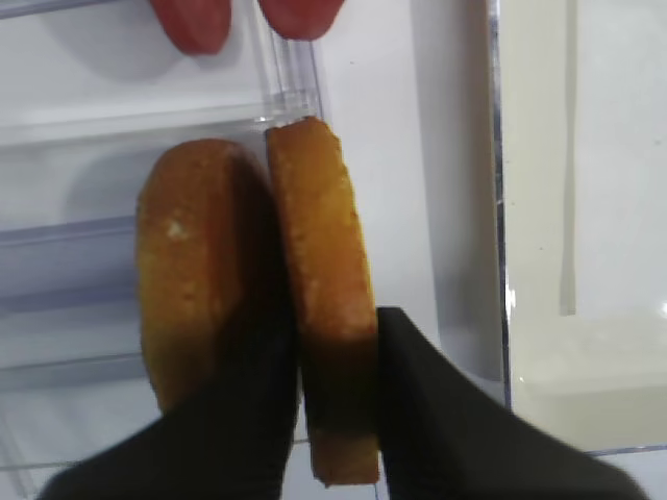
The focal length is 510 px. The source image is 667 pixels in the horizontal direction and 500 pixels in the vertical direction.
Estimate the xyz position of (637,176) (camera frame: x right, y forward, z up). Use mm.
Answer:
(112, 191, 19)

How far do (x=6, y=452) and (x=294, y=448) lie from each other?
0.140 metres

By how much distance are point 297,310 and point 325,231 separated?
0.055 feet

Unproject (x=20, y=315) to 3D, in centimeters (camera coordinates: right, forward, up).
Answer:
(-13.5, 22.1, -3.8)

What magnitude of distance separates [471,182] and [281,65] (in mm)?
83

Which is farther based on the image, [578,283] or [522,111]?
[578,283]

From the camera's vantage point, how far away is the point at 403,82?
0.603 feet

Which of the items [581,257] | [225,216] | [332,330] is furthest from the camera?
[581,257]

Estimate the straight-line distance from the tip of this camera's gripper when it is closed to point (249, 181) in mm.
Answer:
50

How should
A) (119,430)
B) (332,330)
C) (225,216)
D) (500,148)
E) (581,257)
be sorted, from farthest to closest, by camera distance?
(119,430), (581,257), (500,148), (225,216), (332,330)

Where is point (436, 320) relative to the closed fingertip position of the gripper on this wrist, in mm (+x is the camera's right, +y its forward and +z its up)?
(42, 96, -12)

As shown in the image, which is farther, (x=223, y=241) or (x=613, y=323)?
(x=613, y=323)

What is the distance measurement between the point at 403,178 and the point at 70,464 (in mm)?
213

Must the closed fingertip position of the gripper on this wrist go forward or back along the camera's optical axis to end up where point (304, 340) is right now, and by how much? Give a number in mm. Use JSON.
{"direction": "back", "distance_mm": 21}

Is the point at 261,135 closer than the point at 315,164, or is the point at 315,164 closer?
the point at 315,164

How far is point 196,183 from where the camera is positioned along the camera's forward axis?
0.120 meters

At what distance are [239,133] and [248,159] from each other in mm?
52

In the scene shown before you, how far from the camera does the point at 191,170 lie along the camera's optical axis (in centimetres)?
12.3

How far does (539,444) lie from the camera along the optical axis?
65 mm

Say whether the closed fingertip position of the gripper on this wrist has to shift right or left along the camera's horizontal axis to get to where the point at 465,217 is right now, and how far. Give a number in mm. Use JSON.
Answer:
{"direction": "right", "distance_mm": 50}

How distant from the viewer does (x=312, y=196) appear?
0.101m

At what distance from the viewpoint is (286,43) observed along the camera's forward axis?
0.180 meters

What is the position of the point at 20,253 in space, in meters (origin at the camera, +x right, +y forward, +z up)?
(-0.128, 0.211, -0.011)

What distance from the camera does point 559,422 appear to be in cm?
21.7

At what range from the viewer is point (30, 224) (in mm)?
206

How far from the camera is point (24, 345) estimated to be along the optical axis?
0.743 ft
